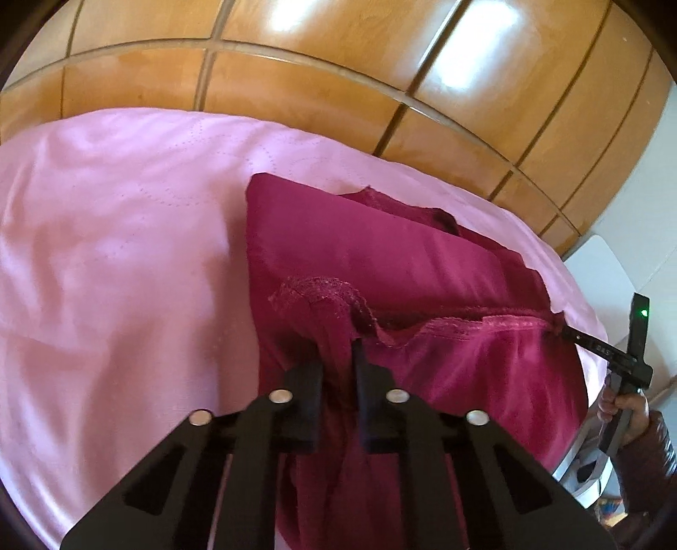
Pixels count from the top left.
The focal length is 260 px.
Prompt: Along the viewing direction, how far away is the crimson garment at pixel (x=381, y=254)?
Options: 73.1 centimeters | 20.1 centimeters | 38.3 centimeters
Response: 20.1 centimeters

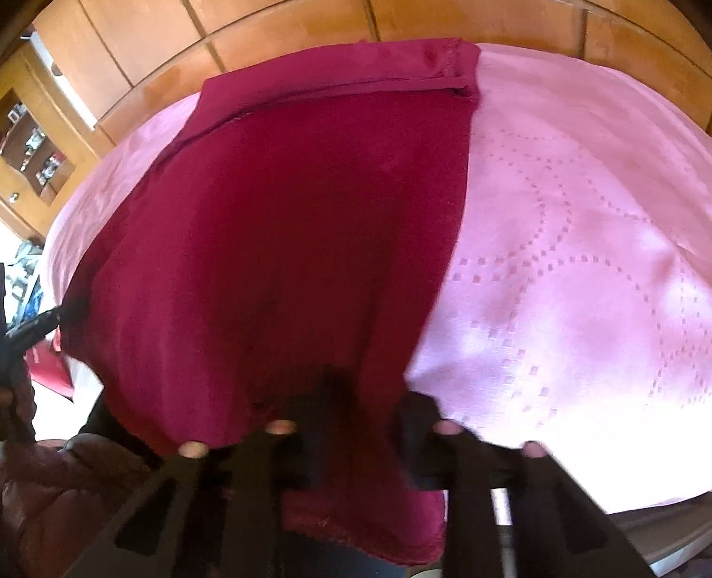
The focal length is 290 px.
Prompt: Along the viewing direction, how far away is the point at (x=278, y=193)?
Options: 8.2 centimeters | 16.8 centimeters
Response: 16.8 centimeters

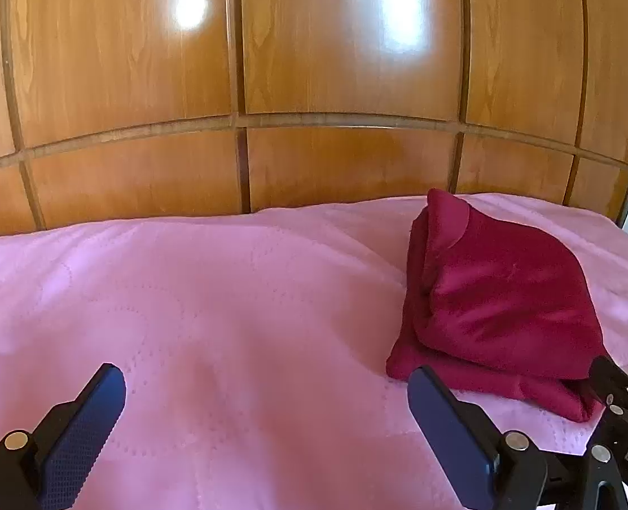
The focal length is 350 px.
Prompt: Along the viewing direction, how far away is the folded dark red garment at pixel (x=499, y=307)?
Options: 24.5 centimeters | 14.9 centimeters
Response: 24.5 centimeters

